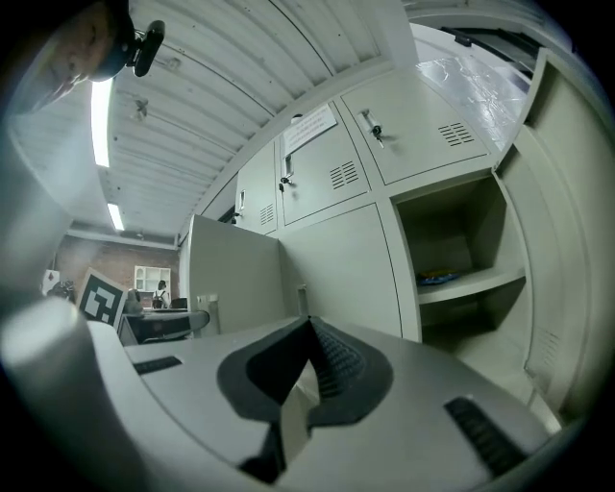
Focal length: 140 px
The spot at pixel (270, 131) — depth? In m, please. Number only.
1.314

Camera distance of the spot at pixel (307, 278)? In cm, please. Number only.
36.0

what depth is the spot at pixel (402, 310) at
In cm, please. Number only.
22.9

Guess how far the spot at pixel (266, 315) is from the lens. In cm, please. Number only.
32.5

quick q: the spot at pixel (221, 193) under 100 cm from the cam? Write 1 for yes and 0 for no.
0

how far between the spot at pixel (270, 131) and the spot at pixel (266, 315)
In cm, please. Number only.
176.5

